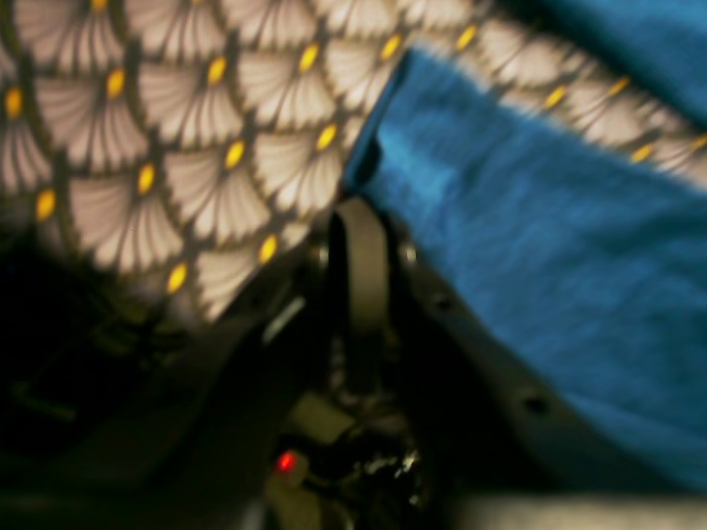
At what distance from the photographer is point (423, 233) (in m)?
0.130

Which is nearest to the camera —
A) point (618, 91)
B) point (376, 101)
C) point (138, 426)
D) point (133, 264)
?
point (138, 426)

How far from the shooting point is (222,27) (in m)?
0.135

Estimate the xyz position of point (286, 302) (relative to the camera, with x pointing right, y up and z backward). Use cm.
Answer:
(-1.4, -0.8, -8.8)

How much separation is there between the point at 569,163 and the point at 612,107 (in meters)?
0.035

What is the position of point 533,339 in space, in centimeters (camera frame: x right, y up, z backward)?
(5.7, -2.4, -13.8)

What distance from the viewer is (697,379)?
0.482ft

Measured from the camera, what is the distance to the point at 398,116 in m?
0.141

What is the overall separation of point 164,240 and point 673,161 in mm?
181

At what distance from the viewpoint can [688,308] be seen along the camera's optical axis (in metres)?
0.150

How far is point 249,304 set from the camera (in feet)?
0.282

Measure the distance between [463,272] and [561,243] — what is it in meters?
0.037

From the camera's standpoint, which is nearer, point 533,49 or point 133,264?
point 133,264

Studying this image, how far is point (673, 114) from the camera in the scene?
0.168 m

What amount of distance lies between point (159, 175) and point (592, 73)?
0.158 meters

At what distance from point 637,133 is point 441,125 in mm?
80

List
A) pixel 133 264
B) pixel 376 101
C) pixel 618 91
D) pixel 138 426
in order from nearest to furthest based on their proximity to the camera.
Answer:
pixel 138 426
pixel 133 264
pixel 376 101
pixel 618 91

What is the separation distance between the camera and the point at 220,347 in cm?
7.4

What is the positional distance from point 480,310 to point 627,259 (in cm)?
5.7

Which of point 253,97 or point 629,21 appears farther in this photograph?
point 629,21

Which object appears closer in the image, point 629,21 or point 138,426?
point 138,426

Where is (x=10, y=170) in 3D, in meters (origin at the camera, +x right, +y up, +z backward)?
(-0.093, 0.025, -0.115)

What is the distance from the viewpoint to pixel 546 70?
159 millimetres
